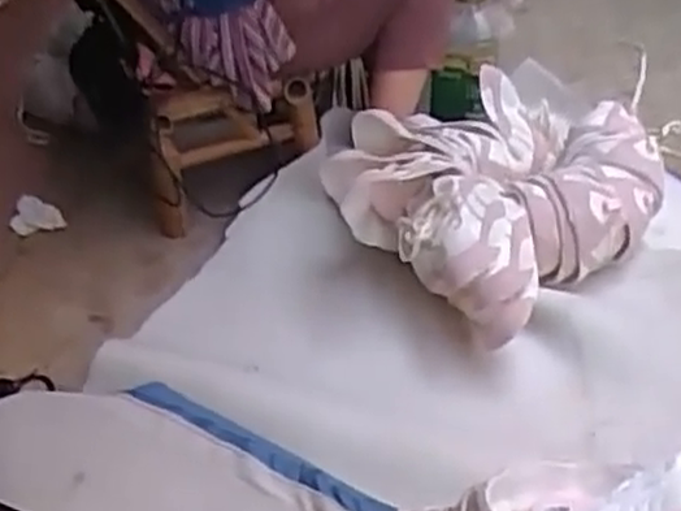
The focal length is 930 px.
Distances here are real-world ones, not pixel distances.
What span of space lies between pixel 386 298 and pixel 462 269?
7.93 inches

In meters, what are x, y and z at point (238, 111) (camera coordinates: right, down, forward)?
(-0.165, -0.233, 1.503)

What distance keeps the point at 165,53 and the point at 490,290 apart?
0.627m

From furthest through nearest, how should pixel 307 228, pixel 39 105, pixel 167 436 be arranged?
pixel 39 105 → pixel 307 228 → pixel 167 436

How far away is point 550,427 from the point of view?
111.5 cm

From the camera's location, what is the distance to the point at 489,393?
117.6 cm

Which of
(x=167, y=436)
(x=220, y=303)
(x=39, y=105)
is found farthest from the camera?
(x=39, y=105)

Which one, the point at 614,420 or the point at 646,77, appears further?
the point at 646,77

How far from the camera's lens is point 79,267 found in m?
1.535

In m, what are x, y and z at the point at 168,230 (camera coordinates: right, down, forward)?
(-0.292, -0.042, 1.571)

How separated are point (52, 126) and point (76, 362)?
688mm

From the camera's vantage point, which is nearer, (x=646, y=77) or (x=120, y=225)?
(x=120, y=225)

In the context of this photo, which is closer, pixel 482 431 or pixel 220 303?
pixel 482 431

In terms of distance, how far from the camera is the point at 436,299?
4.332ft

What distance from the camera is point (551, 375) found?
119.1 cm

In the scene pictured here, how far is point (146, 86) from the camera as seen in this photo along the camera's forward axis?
145.7 centimetres

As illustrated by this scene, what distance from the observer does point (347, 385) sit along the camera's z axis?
4.044 feet

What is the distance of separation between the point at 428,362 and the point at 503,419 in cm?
14.5

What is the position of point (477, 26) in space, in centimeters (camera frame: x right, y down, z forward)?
(23.7, -39.5, 162.8)

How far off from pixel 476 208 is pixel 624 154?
272 mm

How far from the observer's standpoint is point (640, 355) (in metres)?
1.211

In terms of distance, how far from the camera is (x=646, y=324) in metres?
1.249

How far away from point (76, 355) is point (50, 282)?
0.598 ft
